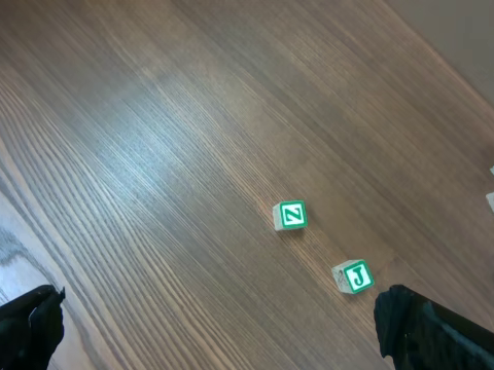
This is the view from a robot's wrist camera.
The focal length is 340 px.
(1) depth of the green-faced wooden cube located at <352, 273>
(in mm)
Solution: 375 mm
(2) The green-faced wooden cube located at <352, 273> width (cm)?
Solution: 4.0 cm
